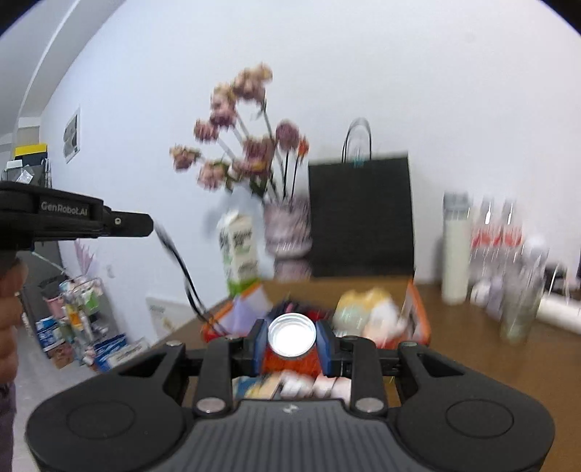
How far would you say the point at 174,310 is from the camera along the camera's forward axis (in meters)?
1.163

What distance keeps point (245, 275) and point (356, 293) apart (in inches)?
11.52

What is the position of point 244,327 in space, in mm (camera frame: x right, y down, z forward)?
(-79, 109, 431)

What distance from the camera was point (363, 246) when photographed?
616 millimetres

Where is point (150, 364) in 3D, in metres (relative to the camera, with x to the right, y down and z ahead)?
(-0.048, 0.035, 0.077)

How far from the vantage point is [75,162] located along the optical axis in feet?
4.401

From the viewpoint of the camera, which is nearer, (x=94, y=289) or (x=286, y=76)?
(x=286, y=76)

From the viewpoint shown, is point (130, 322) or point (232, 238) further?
point (130, 322)

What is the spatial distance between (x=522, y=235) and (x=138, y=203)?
1.446m

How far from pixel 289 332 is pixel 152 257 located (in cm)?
121.4

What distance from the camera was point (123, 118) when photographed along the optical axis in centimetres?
102.2

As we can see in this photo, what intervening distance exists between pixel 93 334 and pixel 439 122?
206.1 cm

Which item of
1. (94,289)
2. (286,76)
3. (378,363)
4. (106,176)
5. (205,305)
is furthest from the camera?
(94,289)

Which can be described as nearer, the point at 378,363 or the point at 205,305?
the point at 378,363

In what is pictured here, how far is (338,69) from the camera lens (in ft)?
1.972

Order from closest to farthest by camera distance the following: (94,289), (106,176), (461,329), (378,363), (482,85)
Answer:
1. (378,363)
2. (461,329)
3. (482,85)
4. (106,176)
5. (94,289)

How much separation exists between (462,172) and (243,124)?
65.4 cm

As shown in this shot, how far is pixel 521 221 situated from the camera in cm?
48.8

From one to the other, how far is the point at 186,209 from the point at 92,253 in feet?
3.438

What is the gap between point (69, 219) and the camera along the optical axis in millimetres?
110

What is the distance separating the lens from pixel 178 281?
1105 mm

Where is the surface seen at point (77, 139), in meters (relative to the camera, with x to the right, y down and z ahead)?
(-1.486, -0.841, 1.278)

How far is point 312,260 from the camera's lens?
67.9 cm
